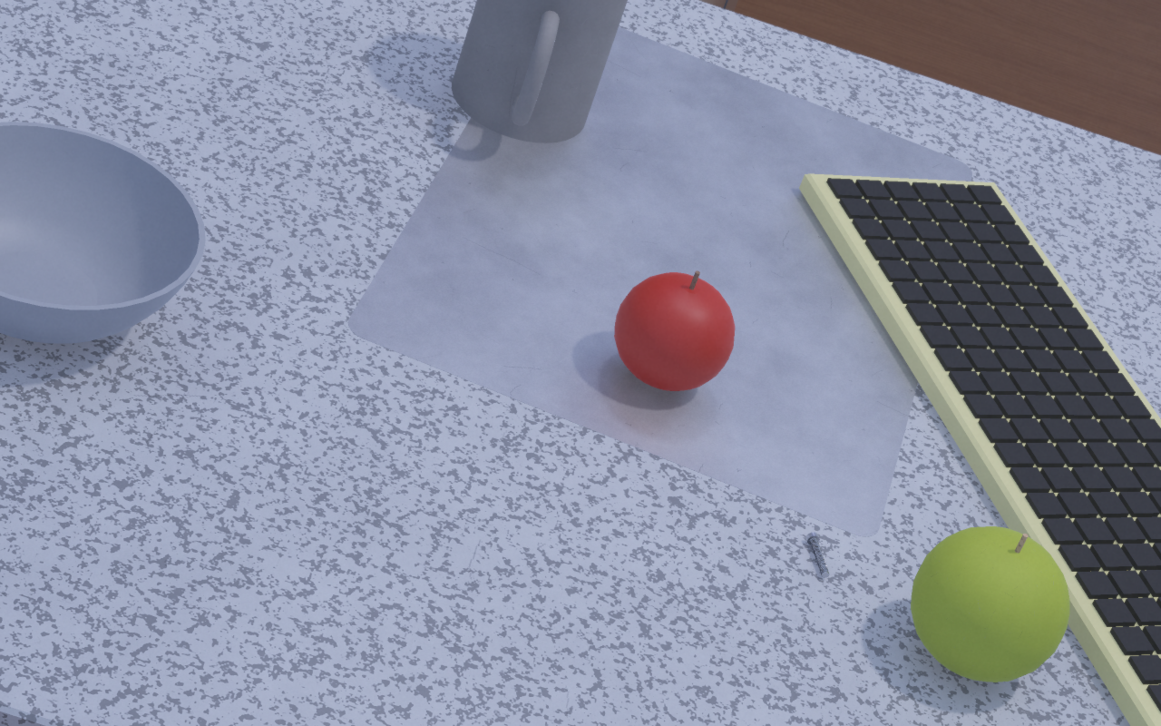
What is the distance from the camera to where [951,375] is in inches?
55.80

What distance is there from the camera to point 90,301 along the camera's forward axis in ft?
4.193

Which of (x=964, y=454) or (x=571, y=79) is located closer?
(x=964, y=454)

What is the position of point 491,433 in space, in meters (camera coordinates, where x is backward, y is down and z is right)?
(-1.294, 0.034, -0.043)

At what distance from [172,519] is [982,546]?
367mm

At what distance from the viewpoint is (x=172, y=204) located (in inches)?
50.87

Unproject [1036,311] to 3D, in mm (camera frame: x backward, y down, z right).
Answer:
(-1489, -29, 254)

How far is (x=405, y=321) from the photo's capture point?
1344 millimetres

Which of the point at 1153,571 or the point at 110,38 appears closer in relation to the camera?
the point at 1153,571

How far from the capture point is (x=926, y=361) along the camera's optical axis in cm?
142.5

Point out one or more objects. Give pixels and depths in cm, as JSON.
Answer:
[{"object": "bolt", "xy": [817, 553], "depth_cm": 128.6}]

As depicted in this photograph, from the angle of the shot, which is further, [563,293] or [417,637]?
[563,293]

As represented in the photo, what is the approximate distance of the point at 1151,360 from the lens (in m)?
1.516

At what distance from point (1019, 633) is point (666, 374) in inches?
9.05

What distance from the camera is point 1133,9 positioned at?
3625mm

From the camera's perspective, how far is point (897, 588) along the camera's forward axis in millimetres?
1290

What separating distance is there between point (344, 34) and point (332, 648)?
0.504 metres

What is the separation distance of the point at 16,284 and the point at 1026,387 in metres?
0.531
